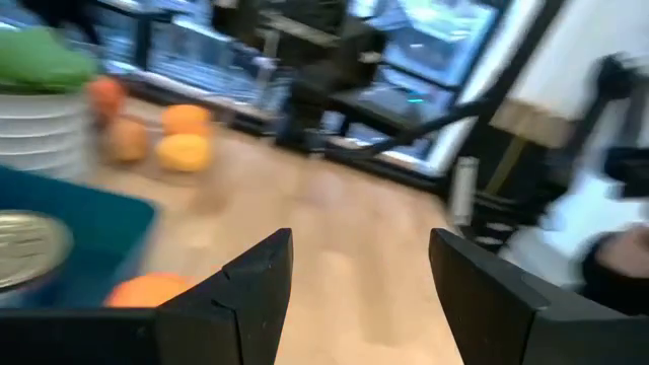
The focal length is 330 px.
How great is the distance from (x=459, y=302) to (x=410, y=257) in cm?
44.2

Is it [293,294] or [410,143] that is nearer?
[293,294]

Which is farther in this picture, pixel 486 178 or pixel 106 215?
pixel 486 178

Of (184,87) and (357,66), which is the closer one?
(357,66)

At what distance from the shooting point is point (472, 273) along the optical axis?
0.254 ft

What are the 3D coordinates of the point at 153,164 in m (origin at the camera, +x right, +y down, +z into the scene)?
(-0.254, -0.030, 0.475)

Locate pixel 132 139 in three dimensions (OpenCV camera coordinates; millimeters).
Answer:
(-272, -64, 452)

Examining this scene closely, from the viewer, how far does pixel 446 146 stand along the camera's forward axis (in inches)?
29.92

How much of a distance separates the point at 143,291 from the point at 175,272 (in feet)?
0.303

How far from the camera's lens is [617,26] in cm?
71.7

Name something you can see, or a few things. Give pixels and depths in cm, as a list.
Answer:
- orange (150, 290): 24.3 cm

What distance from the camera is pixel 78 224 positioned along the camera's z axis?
31.5cm

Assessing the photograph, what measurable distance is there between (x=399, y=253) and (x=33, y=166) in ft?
1.480

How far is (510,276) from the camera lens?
0.232 ft

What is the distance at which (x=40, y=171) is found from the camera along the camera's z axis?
312 mm

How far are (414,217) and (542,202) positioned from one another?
37.6 centimetres

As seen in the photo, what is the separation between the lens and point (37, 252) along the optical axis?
0.243m

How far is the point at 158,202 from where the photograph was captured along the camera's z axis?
0.410 m
